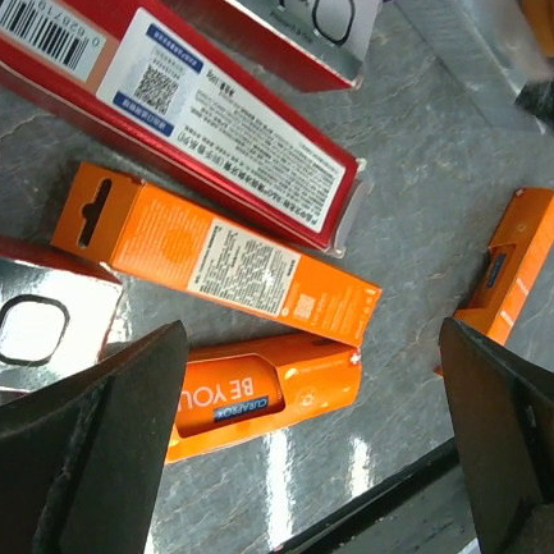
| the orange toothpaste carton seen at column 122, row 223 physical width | 3.6 centimetres. |
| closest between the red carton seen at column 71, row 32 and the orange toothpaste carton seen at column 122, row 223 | The red carton. |
